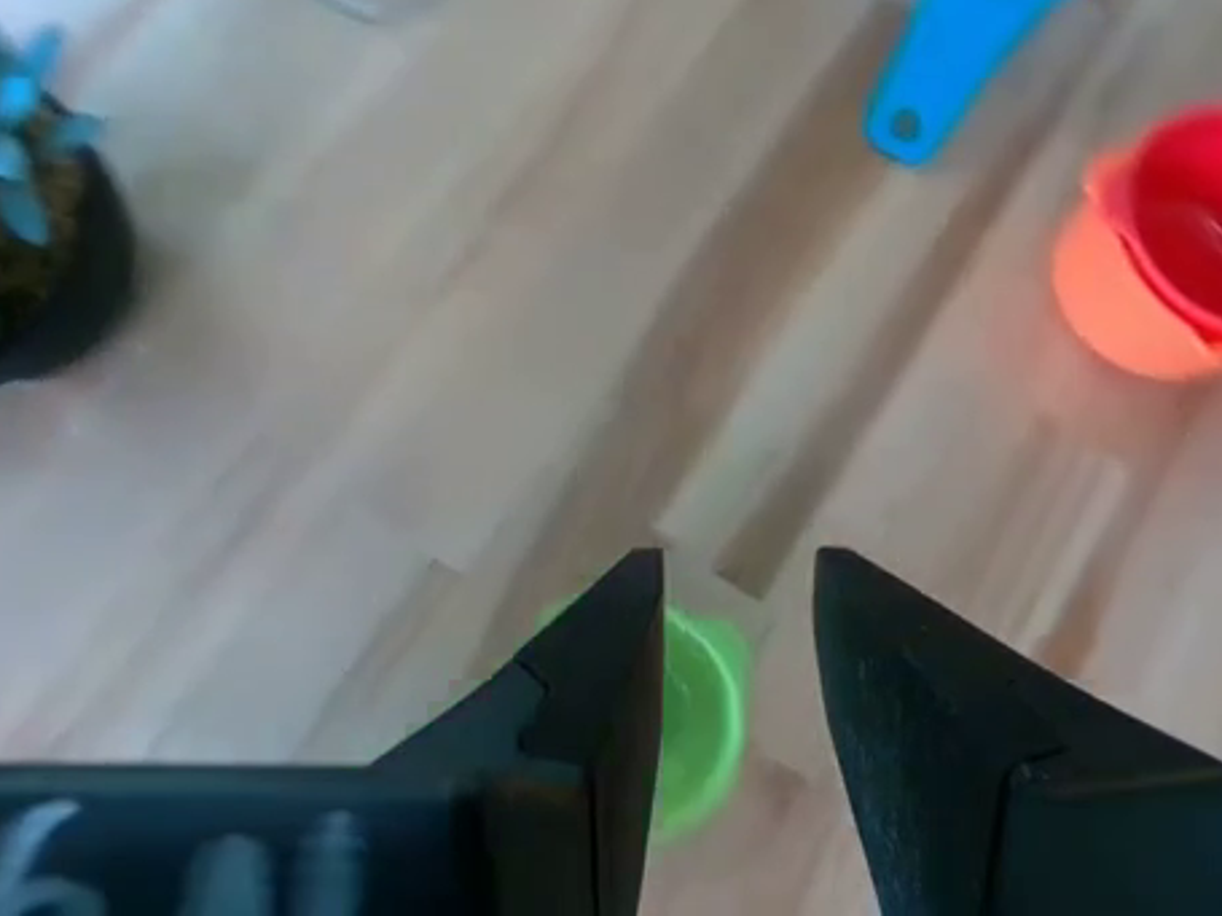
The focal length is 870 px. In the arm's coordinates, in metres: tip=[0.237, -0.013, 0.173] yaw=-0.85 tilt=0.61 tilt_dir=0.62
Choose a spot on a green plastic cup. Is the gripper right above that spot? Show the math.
Green plastic cup: at (696, 721)
Going straight down, the gripper lands at: (664, 641)
Error right in the picture ~ 0.007 m
Error up in the picture ~ -0.024 m
Picture right, in the arm's axes = (cos(yaw), sin(yaw)) = (cos(-0.85), sin(-0.85)) = (0.660, -0.751)
Picture up, in the arm's axes = (-sin(yaw), cos(yaw)) = (0.751, 0.660)
Move = error right * picture right + error up * picture up = 0.007 * (0.660, -0.751) + (-0.024) * (0.751, 0.660) = (-0.013, -0.021) m
New position = tip + move = (0.237, -0.013) + (-0.013, -0.021) = (0.224, -0.034) m
Distance to move = sqrt((-0.013)**2 + (-0.021)**2) = 0.025 m
Lined up (within 0.02 m)? 0.025 >= 0.02, so no
